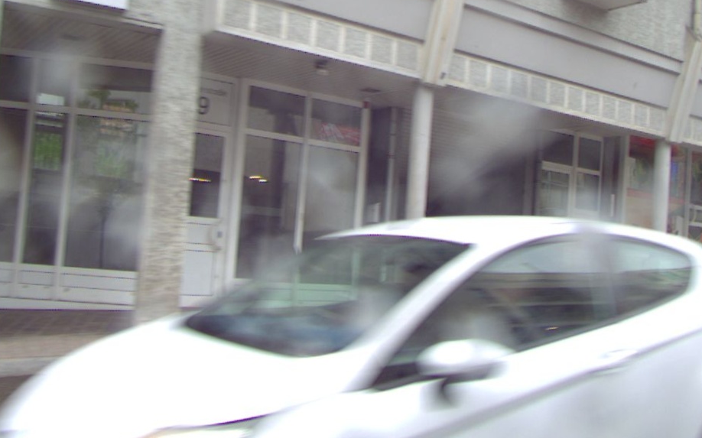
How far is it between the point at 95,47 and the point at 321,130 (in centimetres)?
479

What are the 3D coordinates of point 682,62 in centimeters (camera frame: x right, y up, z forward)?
(556, 255, 1306)

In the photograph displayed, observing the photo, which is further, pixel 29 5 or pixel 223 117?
pixel 223 117

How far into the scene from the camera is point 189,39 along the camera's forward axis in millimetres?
8479

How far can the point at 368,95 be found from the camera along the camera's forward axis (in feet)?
39.2

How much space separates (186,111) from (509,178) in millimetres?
7756

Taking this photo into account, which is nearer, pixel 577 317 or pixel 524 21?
pixel 577 317

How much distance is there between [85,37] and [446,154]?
7.59 metres

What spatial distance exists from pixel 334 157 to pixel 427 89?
293cm

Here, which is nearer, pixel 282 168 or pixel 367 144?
pixel 367 144

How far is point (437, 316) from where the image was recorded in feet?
14.3

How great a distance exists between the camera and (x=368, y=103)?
12561 mm

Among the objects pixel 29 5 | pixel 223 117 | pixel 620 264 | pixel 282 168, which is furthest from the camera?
pixel 282 168

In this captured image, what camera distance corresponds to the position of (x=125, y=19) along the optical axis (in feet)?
26.6

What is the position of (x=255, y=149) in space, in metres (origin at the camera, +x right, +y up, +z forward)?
(-2.04, 1.42, 15.77)

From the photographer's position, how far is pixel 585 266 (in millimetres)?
3868

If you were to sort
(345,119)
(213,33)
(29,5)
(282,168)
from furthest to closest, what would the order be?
(282,168) → (345,119) → (213,33) → (29,5)

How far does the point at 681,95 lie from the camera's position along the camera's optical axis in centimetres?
1324

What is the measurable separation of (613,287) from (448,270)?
965mm

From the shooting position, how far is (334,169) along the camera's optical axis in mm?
13304

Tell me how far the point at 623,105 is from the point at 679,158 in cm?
539

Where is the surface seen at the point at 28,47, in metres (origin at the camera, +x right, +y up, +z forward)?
(-4.37, 2.24, 9.85)

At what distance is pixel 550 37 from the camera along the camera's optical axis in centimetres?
1135
